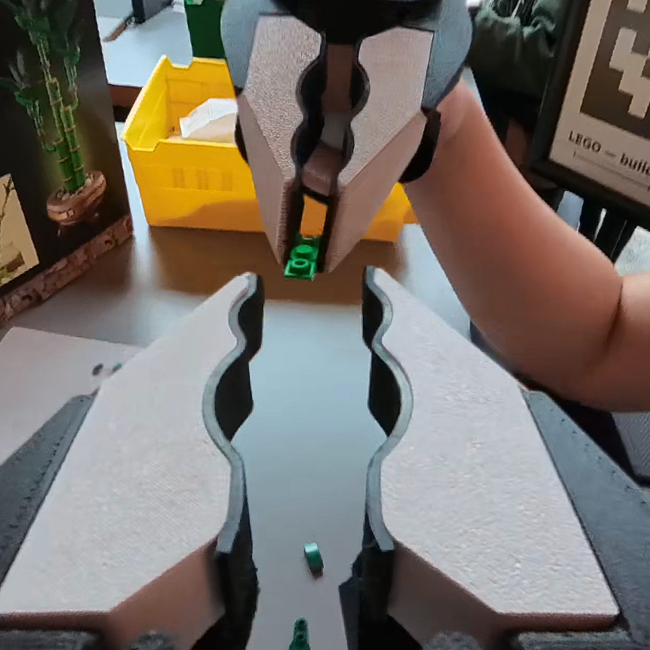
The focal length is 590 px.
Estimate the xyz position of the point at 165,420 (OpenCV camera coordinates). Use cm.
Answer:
(-2.5, 1.5, 8.9)

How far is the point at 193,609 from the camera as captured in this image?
0.231 ft

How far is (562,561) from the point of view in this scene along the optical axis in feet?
0.226

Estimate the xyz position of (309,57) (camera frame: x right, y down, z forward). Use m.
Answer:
(-0.006, -0.093, 0.207)

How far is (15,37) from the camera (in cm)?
40.9

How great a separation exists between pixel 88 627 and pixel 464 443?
0.053m

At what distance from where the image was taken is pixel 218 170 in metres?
0.564

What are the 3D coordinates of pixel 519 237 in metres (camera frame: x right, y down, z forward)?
(0.120, -0.054, 0.368)

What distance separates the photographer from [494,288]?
1.274ft

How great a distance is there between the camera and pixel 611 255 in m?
0.759

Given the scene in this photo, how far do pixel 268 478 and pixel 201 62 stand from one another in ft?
1.670

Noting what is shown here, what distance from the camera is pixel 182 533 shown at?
0.072 m

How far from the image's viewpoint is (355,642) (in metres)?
0.334

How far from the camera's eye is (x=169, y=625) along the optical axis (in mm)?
68
